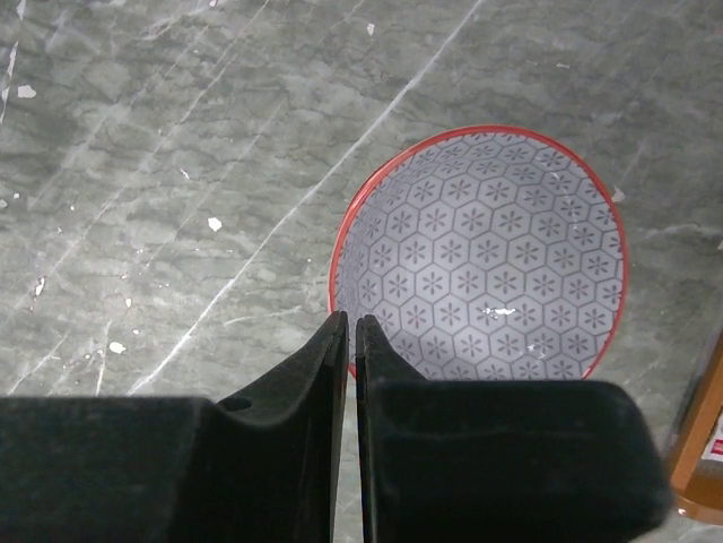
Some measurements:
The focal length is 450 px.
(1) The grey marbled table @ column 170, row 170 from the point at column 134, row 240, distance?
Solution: 4.4 centimetres
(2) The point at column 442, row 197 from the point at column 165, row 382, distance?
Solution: 19.8 centimetres
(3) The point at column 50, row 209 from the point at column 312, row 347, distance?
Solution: 21.0 centimetres
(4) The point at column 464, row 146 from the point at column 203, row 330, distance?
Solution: 18.1 centimetres
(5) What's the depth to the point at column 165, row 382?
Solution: 26.4 centimetres
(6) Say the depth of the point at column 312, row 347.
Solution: 10.9 centimetres
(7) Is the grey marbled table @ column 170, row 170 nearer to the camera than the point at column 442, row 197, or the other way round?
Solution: the point at column 442, row 197
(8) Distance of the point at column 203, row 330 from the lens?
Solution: 25.7 centimetres
